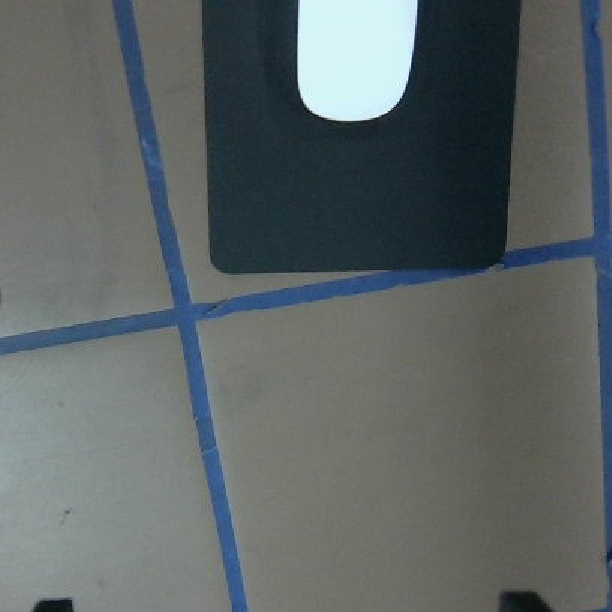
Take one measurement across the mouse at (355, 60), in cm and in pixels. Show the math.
Real size ≈ 5.7 cm
Opposite edges: (297, 60), (411, 60)
Apparent size = 411 - 297 = 114 px
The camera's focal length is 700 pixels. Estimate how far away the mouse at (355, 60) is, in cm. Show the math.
Depth = focal length × real size / apparent size = 700 × 5.7 / 114 = 35.0 cm
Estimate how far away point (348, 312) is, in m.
0.397
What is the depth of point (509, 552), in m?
0.436
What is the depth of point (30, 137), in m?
0.372
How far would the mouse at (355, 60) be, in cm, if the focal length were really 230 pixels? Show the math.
Depth = focal length × real size / apparent size = 230 × 5.7 / 114 = 11.5 cm
